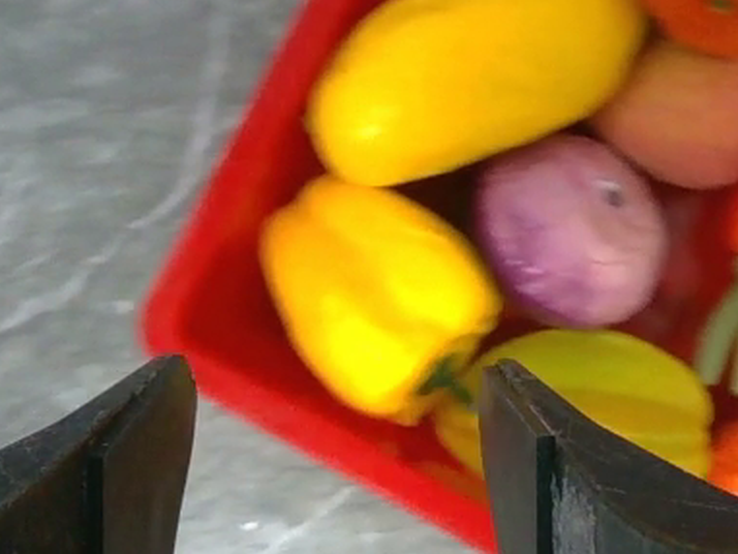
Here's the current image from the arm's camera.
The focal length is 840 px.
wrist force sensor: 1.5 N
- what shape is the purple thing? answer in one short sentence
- it's roughly round, like a ball.
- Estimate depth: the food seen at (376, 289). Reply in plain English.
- Maybe 28.6 cm.
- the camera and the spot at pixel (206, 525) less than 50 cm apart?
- yep
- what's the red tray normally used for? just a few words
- holding or carrying things
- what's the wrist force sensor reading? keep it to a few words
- 1.5 newtons
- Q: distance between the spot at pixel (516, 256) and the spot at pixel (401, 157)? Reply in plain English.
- 5.1 cm or so.
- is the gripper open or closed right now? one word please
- open
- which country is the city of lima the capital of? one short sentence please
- lima is the capital of peru.
